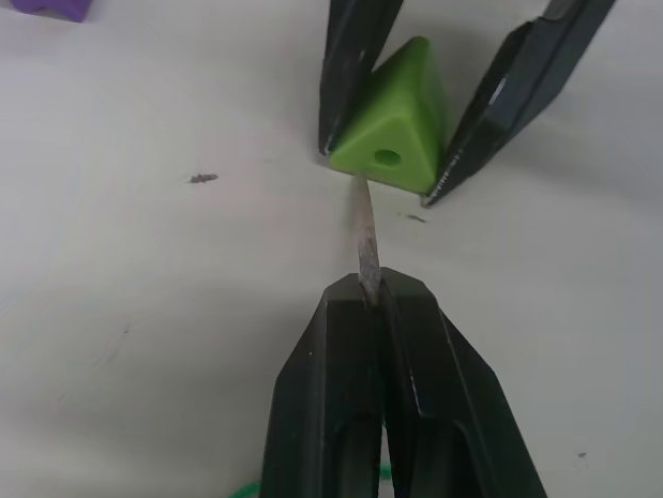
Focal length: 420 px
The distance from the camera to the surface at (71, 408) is 9.7 cm.
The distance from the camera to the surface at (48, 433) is 9.5 cm.
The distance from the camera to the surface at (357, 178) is 12.3 cm.
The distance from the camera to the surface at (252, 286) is 11.0 cm.
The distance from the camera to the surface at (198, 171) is 12.1 cm.
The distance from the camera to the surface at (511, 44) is 10.7 cm.
